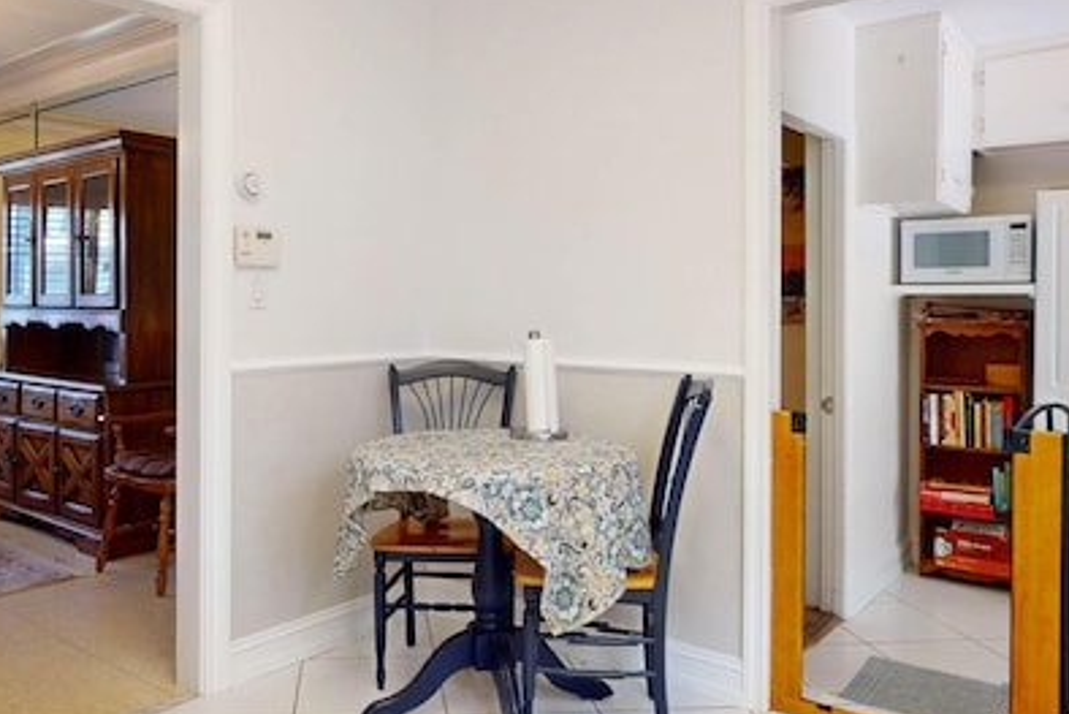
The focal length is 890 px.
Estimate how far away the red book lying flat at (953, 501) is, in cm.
405.5
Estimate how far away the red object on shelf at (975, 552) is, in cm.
404.3
